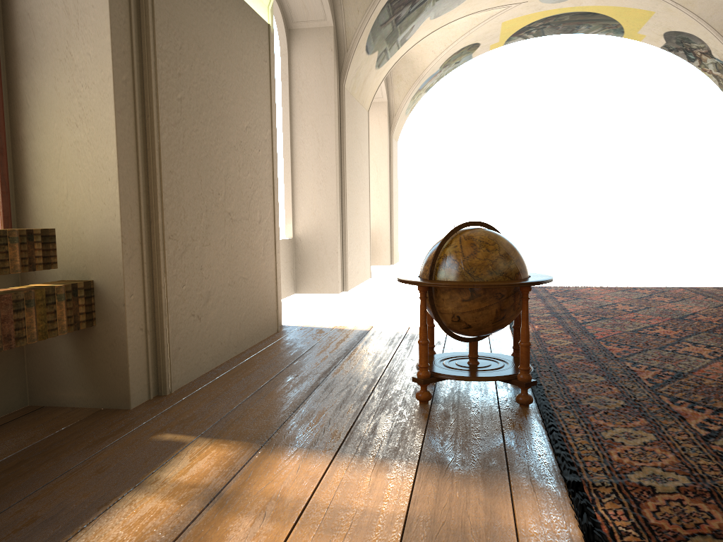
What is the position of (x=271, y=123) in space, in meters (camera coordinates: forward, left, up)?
(8.12, 1.17, 2.08)

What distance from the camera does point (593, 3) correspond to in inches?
695

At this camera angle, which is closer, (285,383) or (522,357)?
(522,357)

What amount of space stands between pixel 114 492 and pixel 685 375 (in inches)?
190

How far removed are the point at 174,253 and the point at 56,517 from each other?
2.75 m

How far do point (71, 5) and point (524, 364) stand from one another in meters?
4.37

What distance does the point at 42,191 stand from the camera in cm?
490

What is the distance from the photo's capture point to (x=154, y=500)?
3317mm

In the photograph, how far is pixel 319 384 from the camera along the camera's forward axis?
5641 mm

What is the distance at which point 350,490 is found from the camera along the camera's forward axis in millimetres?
3414

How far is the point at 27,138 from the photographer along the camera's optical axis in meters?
4.87

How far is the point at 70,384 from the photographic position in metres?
5.03

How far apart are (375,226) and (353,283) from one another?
6867 millimetres

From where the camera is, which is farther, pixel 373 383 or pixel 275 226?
pixel 275 226

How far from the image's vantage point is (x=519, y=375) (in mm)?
4853

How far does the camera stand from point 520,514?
3095mm

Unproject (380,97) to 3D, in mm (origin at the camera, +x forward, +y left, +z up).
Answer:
(19773, -613, 5893)

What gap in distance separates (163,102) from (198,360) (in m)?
2.36

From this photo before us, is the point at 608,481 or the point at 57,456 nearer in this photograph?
the point at 608,481

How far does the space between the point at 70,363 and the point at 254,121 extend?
373cm

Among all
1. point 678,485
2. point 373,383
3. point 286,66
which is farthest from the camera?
point 286,66

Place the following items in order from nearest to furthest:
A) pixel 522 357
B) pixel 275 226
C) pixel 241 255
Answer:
pixel 522 357, pixel 241 255, pixel 275 226

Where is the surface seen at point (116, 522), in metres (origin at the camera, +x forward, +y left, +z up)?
(3.07, 1.20, -1.17)
